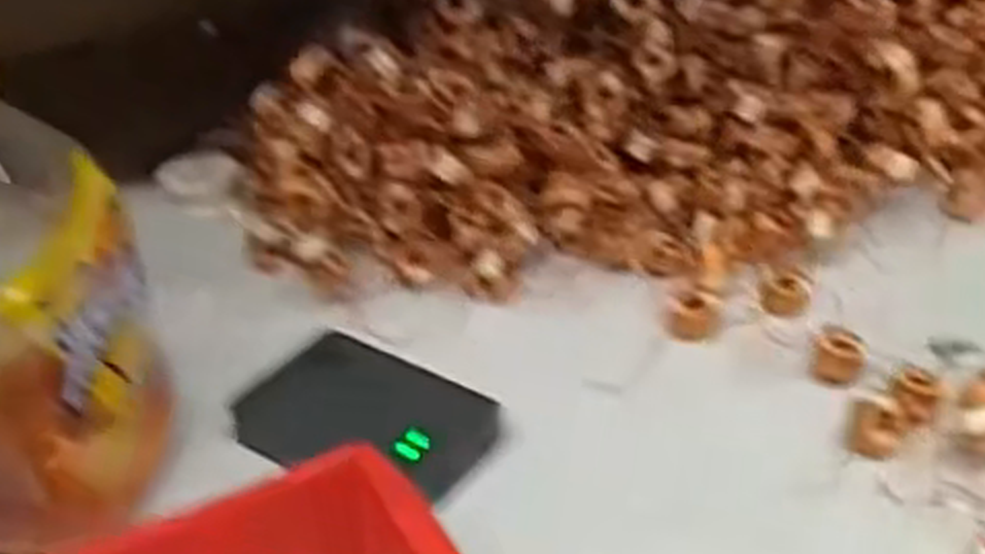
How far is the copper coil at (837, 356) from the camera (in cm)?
54.5
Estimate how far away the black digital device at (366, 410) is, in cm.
51.5
